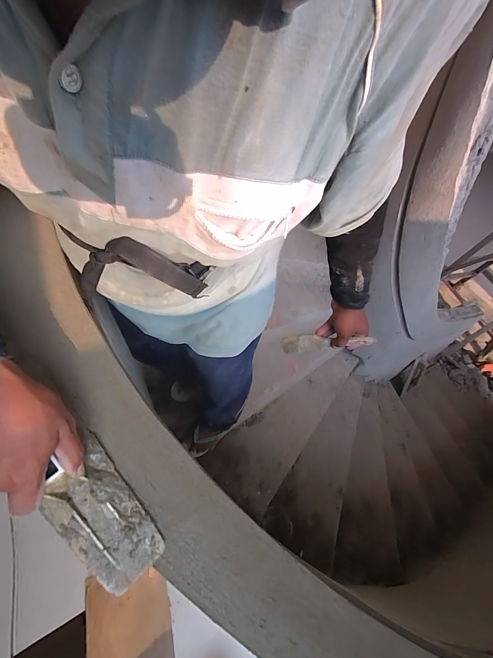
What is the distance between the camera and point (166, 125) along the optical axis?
170 mm

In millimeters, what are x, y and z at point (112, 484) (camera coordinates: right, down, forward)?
(-155, 179, 321)

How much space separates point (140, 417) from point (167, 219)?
252mm

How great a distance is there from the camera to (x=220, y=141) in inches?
7.11

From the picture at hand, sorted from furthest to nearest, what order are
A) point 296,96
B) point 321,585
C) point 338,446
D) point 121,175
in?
point 338,446 → point 321,585 → point 121,175 → point 296,96

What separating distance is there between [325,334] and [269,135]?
47.8 centimetres

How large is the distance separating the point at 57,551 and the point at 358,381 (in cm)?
179.6

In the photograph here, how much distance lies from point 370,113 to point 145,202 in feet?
0.564

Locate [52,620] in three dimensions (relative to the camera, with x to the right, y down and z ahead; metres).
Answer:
(-0.830, 1.249, 1.191)

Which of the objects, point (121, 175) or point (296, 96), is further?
point (121, 175)

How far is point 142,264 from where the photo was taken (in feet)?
0.952

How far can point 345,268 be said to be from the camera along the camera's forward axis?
467 millimetres

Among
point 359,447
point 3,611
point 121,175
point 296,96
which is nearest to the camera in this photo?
point 296,96

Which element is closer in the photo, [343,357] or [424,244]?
[424,244]

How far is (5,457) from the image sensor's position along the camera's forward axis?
0.233m

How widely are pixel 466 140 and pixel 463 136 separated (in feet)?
0.046

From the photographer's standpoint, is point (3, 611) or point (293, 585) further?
point (3, 611)

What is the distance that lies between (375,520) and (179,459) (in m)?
1.571

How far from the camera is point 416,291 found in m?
1.119

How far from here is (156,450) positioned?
1.163 feet

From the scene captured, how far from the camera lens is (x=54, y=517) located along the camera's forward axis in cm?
30.1

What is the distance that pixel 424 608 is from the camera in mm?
1164

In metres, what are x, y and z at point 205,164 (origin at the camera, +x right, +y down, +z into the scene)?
(-0.028, -0.114, 0.193)
